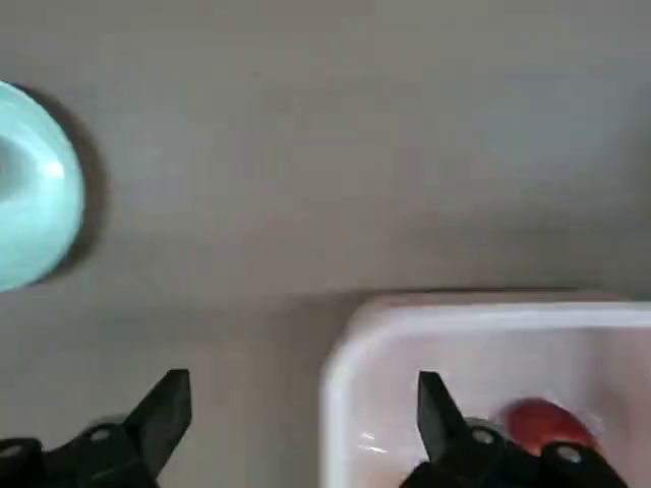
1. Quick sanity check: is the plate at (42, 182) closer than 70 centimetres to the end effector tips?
Yes.
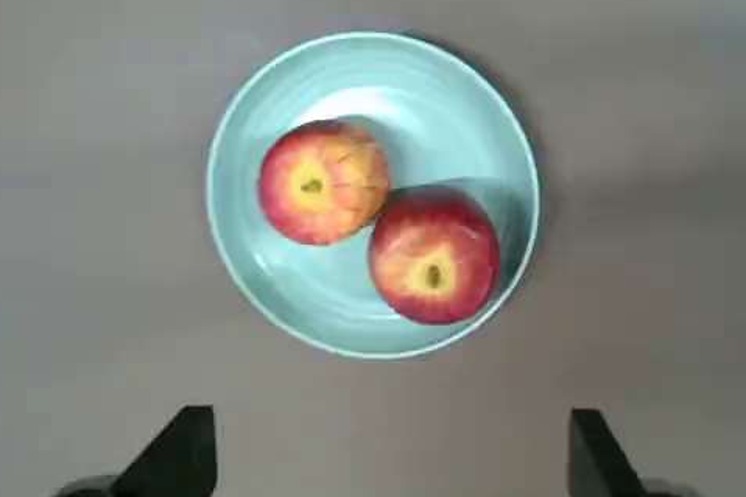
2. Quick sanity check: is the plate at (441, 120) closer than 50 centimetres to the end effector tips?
Yes.
